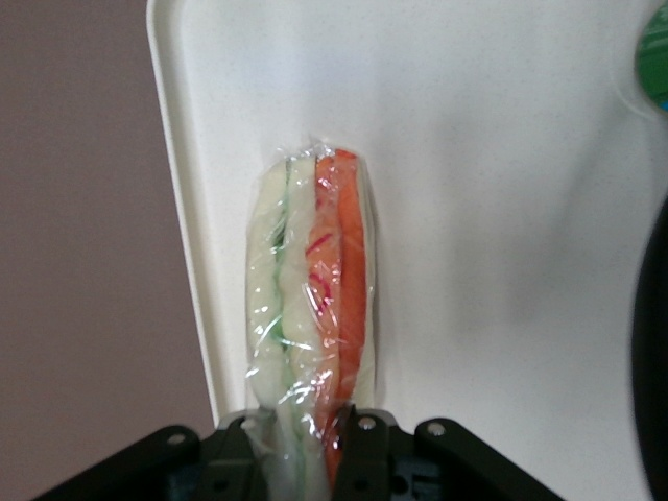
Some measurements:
I want to know how far point x=141, y=352 is from the camera. Round it.
About 0.23 meters
Camera distance of point x=619, y=378? Round it.
About 0.19 meters
What's the camera's distance to point x=566, y=150? Round it.
About 0.17 meters
